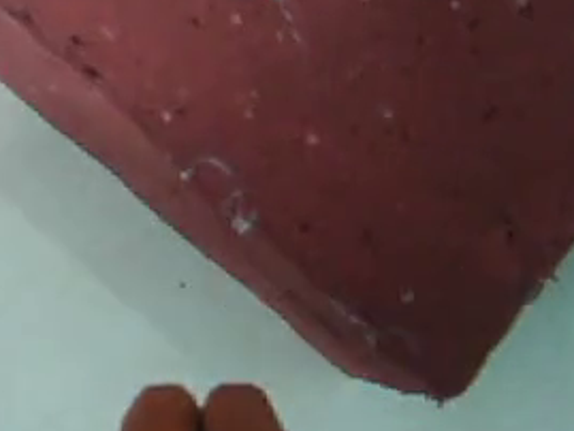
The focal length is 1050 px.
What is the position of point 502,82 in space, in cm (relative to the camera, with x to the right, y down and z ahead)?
(3.0, -1.9, 15.0)

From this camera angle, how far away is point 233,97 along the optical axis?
142 millimetres

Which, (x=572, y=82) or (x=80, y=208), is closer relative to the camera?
(x=572, y=82)

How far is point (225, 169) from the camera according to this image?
0.464ft

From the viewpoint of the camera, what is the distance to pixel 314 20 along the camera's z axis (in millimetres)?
145

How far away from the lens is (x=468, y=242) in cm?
14.7

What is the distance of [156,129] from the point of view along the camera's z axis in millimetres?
140

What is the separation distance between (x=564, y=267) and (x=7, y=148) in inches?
4.14

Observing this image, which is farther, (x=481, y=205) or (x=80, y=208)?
(x=80, y=208)

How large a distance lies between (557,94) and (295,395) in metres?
0.07

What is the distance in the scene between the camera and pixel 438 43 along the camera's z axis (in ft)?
0.49

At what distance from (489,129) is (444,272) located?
21mm

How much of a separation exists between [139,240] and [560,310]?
0.261ft

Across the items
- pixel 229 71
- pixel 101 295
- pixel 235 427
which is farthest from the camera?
pixel 101 295

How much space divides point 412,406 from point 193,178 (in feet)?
0.24

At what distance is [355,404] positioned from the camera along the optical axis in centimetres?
19.2

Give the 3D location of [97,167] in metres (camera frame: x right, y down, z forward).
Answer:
(-0.034, -0.009, 0.184)

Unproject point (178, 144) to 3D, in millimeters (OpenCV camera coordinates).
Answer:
(-15, -10, 141)

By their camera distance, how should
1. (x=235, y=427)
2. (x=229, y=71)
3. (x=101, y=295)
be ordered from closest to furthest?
(x=235, y=427) → (x=229, y=71) → (x=101, y=295)

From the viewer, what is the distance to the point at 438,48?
0.15m

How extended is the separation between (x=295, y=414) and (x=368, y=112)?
67 mm

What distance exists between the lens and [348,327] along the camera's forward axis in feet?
0.48

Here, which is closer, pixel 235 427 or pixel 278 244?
pixel 235 427
